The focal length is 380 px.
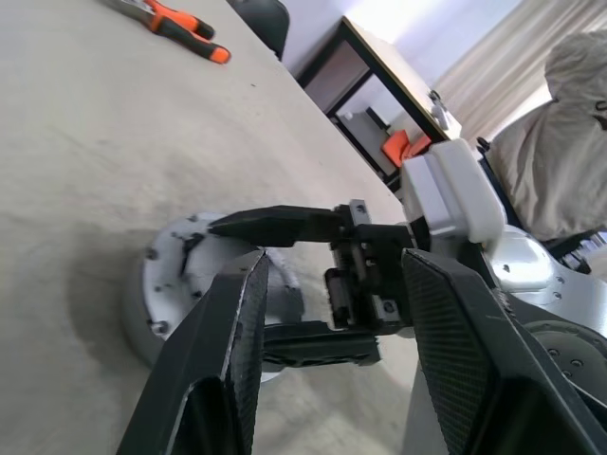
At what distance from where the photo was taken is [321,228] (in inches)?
8.43

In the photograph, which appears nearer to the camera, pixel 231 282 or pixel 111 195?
pixel 231 282

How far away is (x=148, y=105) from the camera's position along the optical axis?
283mm

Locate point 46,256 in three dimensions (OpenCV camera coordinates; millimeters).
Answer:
(-116, 12, 168)

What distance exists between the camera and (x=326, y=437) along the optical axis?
210 millimetres

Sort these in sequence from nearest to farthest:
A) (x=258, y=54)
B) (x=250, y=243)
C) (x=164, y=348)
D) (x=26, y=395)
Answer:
(x=164, y=348), (x=26, y=395), (x=250, y=243), (x=258, y=54)

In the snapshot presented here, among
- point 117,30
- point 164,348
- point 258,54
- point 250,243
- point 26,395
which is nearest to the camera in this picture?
point 164,348

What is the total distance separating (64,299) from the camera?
6.36 inches

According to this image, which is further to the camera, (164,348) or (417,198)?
(417,198)

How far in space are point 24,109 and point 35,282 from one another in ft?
0.369

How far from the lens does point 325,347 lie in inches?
6.60

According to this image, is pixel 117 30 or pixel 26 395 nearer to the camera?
pixel 26 395

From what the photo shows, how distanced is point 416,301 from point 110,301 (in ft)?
0.468

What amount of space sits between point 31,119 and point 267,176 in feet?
0.584

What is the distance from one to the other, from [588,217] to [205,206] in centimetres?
105.3

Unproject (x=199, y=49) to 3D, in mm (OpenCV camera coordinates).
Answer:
(-105, -182, 375)

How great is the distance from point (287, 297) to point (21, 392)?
4.66 inches

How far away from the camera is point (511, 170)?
0.974 meters

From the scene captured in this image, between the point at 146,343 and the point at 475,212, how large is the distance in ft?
0.480

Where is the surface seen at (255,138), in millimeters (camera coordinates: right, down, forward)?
(-46, -88, 363)

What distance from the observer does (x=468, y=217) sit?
0.142 meters

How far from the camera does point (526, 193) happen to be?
0.964m

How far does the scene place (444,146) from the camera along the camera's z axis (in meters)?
0.158
